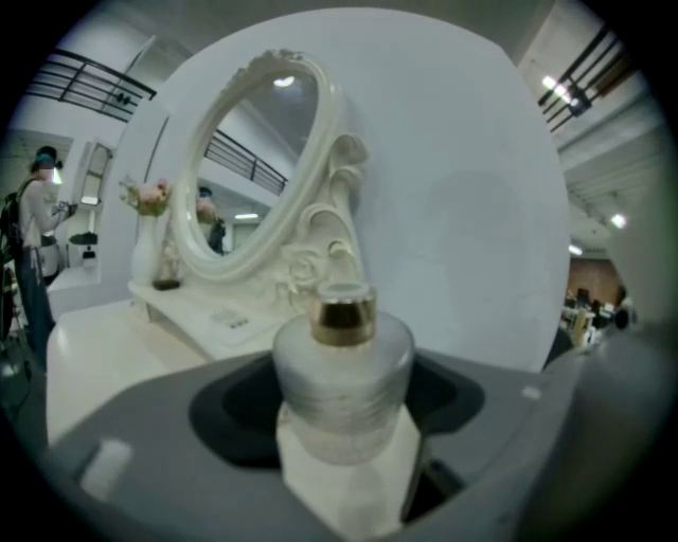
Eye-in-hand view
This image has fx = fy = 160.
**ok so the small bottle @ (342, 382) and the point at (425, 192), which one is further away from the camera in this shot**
The point at (425, 192) is more distant.

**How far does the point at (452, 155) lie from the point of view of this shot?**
The point at (452, 155) sits about 23.9 cm away.

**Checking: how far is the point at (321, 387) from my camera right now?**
The depth is 6.7 cm.

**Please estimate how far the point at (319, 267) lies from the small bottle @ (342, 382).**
Roughly 18.4 cm in a straight line.

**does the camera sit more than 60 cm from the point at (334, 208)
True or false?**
false

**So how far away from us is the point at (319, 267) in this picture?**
23.7 cm.

